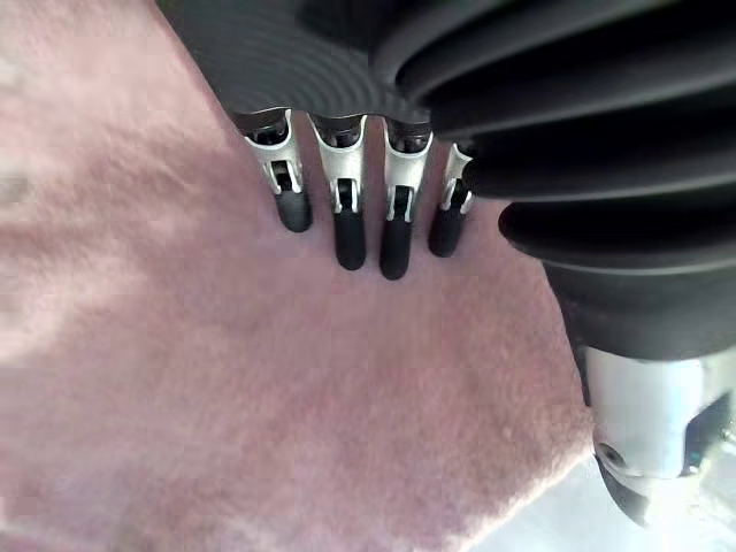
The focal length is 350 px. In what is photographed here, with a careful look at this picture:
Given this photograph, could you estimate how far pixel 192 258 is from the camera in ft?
0.526

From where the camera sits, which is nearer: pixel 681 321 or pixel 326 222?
pixel 681 321

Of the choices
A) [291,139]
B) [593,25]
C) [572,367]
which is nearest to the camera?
[593,25]

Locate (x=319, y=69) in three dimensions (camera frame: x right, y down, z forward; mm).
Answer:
(-12, -44, 71)

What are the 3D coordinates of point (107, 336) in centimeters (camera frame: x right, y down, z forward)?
(-11.9, 2.2, 15.4)

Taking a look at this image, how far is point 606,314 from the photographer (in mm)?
66

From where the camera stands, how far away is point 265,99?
0.080 metres

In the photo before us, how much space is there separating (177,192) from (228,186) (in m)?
0.021

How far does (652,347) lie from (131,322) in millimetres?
187

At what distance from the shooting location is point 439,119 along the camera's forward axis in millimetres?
66

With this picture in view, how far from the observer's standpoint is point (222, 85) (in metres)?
0.077

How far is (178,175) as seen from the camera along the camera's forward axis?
15.0 cm

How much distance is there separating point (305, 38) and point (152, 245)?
126mm

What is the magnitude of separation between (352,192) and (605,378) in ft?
0.316

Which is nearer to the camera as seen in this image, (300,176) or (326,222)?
(300,176)

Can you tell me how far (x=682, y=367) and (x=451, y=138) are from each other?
0.192ft

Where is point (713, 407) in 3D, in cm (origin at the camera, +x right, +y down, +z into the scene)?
(6.6, 2.4, 6.8)

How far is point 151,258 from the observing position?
6.14 inches

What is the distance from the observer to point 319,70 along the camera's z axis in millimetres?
71

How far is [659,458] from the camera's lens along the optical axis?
7.7 cm

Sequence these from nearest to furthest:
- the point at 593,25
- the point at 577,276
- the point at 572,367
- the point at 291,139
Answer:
1. the point at 593,25
2. the point at 577,276
3. the point at 291,139
4. the point at 572,367

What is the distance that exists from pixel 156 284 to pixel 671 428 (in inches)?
7.34
